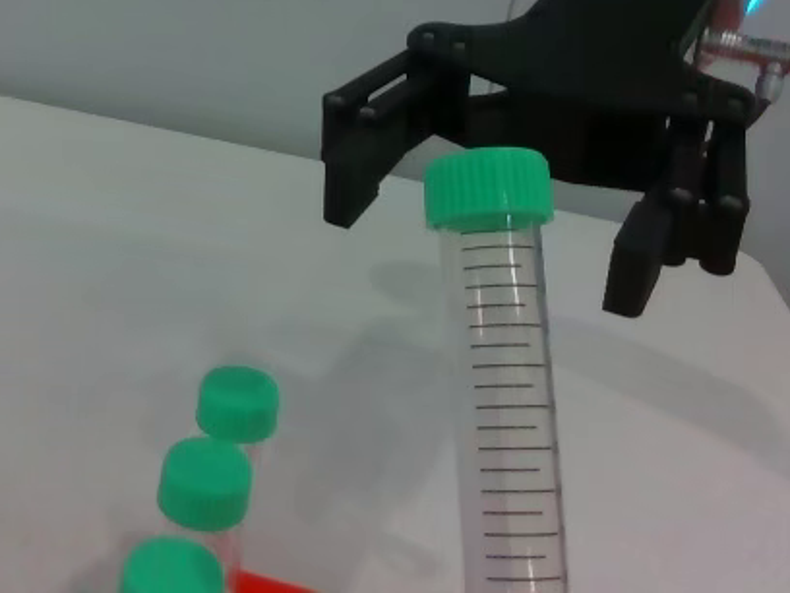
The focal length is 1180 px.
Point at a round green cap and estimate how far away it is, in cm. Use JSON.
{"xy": [237, 404], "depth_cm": 29.3}
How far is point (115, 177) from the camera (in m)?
0.729
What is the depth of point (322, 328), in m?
0.589
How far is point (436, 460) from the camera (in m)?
0.497
